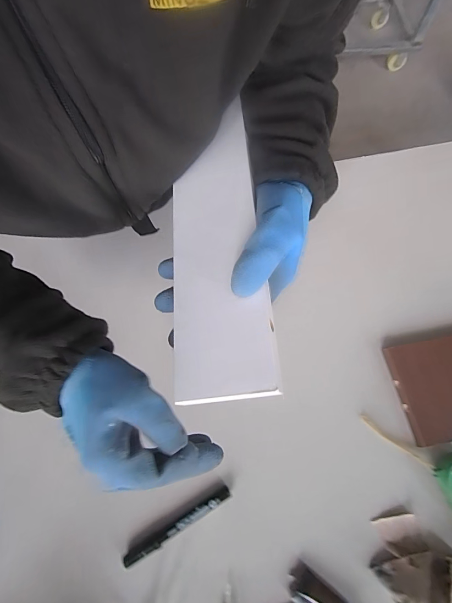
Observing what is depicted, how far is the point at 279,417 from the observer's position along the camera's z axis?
43.9 centimetres

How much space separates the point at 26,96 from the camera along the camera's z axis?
0.594 ft

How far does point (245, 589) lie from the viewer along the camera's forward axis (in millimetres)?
360

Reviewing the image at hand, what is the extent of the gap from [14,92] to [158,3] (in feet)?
0.31

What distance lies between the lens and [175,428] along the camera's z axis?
9.49 inches

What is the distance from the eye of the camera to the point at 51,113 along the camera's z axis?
0.19 meters

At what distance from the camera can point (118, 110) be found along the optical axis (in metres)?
0.21

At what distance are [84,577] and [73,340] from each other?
32.8cm

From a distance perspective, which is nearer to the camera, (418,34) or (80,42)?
(80,42)

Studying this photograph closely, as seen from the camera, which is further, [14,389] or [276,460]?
[276,460]

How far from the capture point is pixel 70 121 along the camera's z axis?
20.2cm

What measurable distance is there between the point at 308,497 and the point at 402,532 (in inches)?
4.57

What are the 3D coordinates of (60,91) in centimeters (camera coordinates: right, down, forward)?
(-10.1, -12.8, 19.0)

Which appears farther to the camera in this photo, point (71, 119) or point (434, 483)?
point (434, 483)

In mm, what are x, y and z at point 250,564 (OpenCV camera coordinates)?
(29, 313, 372)

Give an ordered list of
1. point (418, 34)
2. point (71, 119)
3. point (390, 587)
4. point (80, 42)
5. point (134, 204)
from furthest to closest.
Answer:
1. point (418, 34)
2. point (390, 587)
3. point (134, 204)
4. point (71, 119)
5. point (80, 42)

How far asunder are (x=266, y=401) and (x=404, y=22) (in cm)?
208.9

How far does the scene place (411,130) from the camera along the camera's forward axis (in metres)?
1.72

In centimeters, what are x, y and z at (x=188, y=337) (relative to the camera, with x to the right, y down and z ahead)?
(-3.0, 3.0, 25.6)

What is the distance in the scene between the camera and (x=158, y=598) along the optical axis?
36.5 centimetres

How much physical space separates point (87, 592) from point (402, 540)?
0.38 metres

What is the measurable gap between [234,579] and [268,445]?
14.9 cm

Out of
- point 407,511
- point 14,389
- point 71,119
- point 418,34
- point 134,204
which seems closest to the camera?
point 71,119
